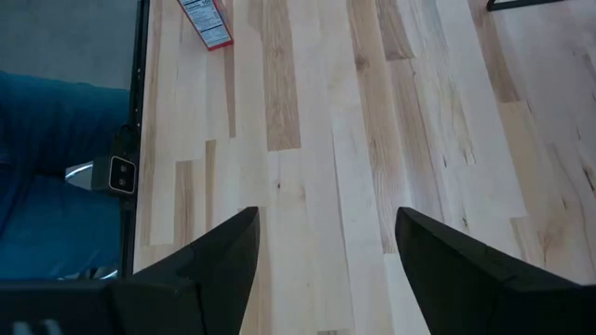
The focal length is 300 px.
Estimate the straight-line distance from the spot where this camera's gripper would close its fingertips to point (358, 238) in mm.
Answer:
277

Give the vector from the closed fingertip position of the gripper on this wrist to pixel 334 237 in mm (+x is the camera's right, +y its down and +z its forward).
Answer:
(31, 67, 265)

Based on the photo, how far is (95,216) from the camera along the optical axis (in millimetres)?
397

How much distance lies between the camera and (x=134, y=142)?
435 millimetres

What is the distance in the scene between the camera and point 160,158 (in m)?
0.426

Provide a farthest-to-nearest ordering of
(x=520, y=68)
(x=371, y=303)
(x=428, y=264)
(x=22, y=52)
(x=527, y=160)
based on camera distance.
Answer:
1. (x=22, y=52)
2. (x=520, y=68)
3. (x=527, y=160)
4. (x=371, y=303)
5. (x=428, y=264)

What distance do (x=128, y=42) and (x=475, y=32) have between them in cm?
56.1

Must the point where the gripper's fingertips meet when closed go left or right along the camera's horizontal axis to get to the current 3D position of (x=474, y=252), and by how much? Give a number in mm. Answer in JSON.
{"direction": "right", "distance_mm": 30}

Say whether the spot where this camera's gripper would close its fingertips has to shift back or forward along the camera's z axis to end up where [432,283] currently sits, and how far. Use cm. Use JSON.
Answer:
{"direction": "back", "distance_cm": 2.7}

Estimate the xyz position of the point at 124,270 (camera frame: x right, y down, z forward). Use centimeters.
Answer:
(-22.9, 13.1, 38.6)

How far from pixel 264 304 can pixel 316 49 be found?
1.174ft

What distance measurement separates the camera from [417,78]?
0.418 m

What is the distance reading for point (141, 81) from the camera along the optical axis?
464 mm

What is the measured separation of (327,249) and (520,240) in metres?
0.227

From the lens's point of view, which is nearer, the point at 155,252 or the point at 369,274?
the point at 369,274

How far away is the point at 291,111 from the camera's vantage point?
0.425 metres

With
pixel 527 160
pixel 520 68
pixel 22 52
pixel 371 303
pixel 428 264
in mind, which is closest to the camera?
pixel 428 264

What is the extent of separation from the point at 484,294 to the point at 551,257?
0.383 metres

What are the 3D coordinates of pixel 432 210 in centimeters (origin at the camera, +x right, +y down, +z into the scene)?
(16.2, 5.1, 37.0)

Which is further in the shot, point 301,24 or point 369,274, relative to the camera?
point 301,24

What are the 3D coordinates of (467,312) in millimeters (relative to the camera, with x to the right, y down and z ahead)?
(38, 33, 68)

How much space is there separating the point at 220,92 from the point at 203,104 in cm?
3.0

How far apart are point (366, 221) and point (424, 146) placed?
0.407ft

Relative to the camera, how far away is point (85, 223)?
0.394 meters

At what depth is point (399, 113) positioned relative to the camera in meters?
0.408

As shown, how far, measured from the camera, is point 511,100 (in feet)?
1.298
